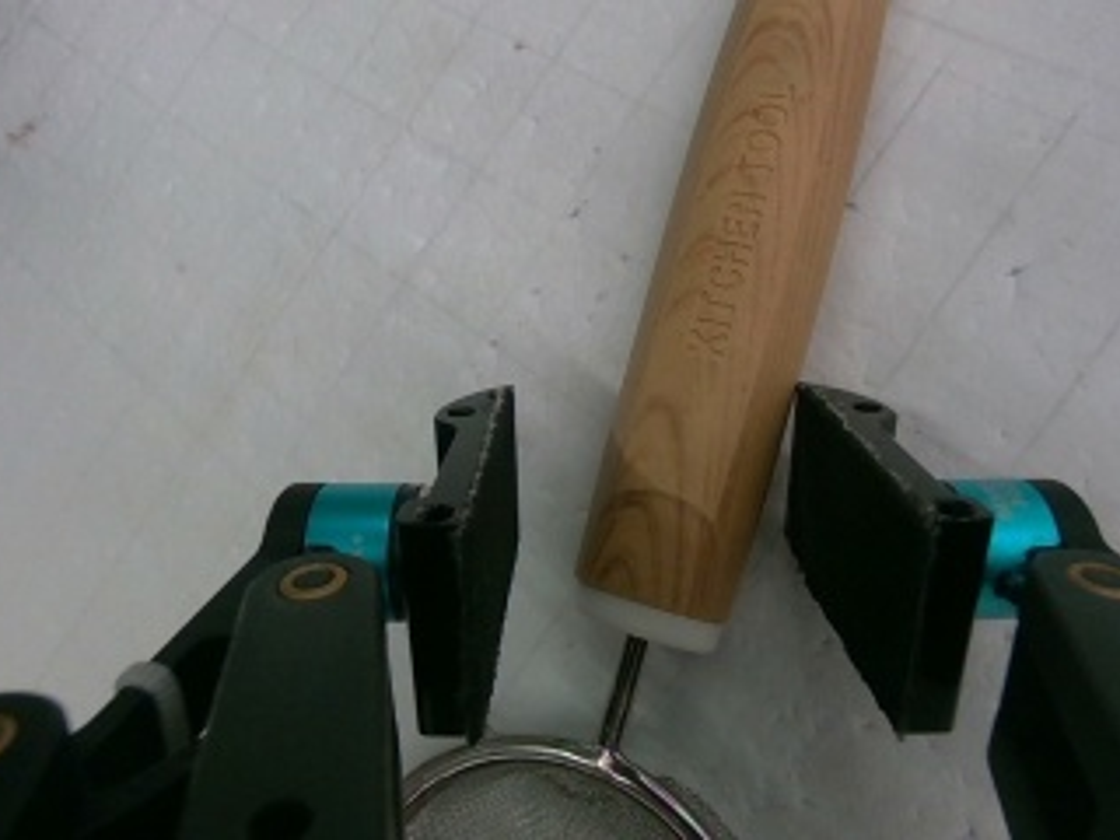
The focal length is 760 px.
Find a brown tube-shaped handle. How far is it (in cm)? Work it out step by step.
Location: (771, 162)
Edges: (652, 288), (811, 332)
Size in the image = √((811 − 652)² + (332 − 288)²) = 165 px
Physical size ≈ 2.2 cm
Distance = focal length × physical size / size in the image = 760 × 2.2 / 165 = 10.1 cm
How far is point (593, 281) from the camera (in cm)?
12.4
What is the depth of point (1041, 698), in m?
0.061
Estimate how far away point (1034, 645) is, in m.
0.060
